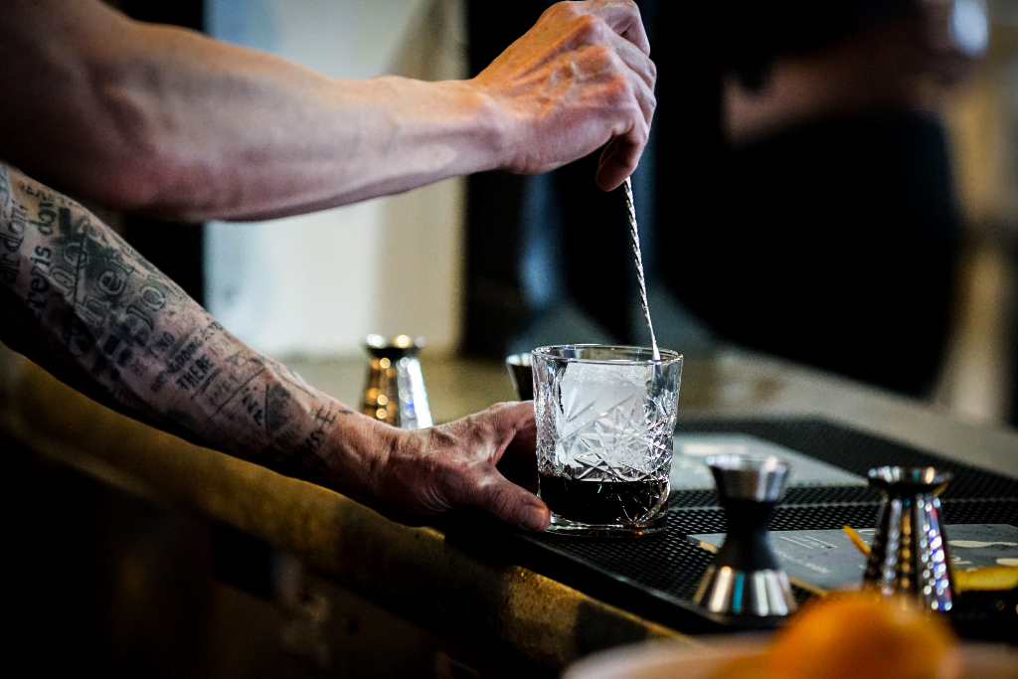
**Question:** Distance between the glass rim @ (607, 362) and the metal jigger @ (747, 540) please
Report lengths in metres. Roughly is fine. Number only.
**Answer:** 0.17

**Question:** Where along the depth axis is the metal jigger @ (747, 540), counting from the camera (metres)? Roughly is fine. Number only.
**Answer:** 0.91

**Question:** Give the depth of the glass rim @ (607, 362) relative to the camera. Report lengths in metres. Roughly is fine. Number only.
**Answer:** 1.04

**Question:** Depth reading at the spot at pixel (520, 140) (metres)? Roughly is fine. Number only.
**Answer:** 1.04

**Question:** So how far is the spot at pixel (253, 150) from the spot at pixel (96, 309) (metres)? Roughly is fine. Number only.
**Answer:** 0.29

